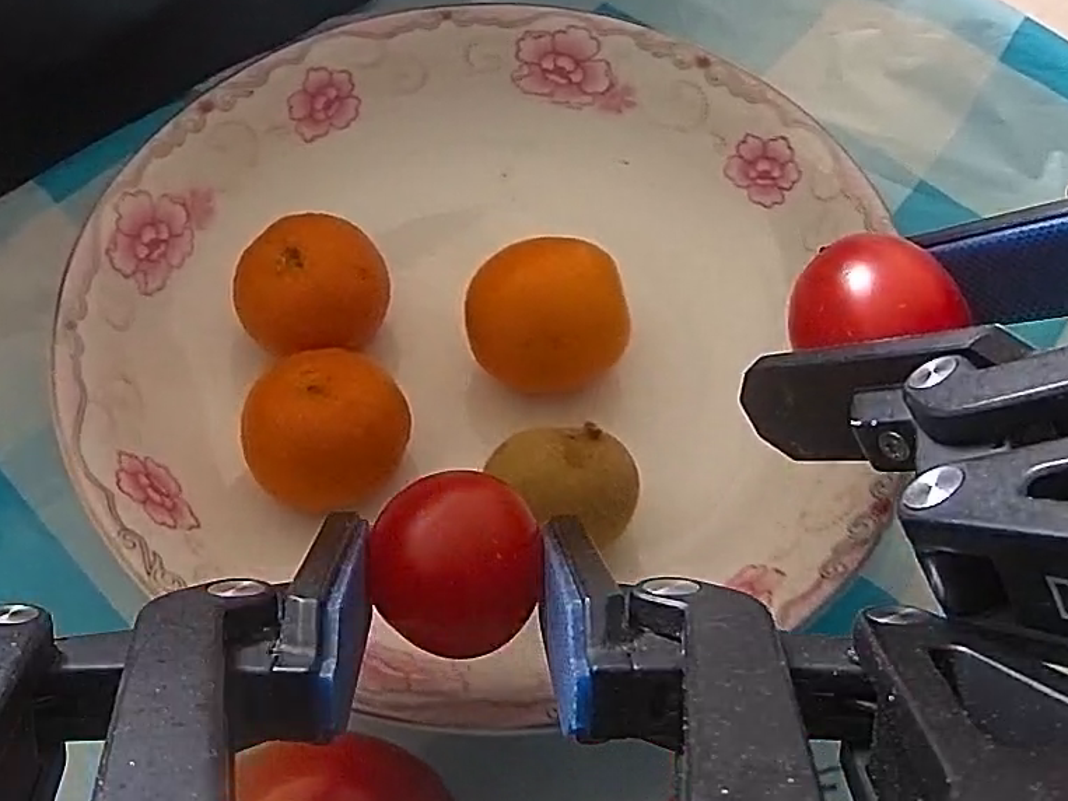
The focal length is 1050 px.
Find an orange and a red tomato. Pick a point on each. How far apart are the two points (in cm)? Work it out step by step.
Orange: pixel (549, 318), depth ≈ 20.4 cm
Red tomato: pixel (455, 558), depth ≈ 13.5 cm
Gap across the image ≈ 3.5 cm
Depth gap = 20.4 − 13.5 = 6.9 cm
Total distance = √(gap across the image² + depth gap²) = √(3.5² + 6.9²) = 7.7 cm
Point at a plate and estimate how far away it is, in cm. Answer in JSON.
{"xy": [448, 128], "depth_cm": 26.1}
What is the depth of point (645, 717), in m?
0.099
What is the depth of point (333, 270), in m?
0.210
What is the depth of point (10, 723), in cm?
7.8
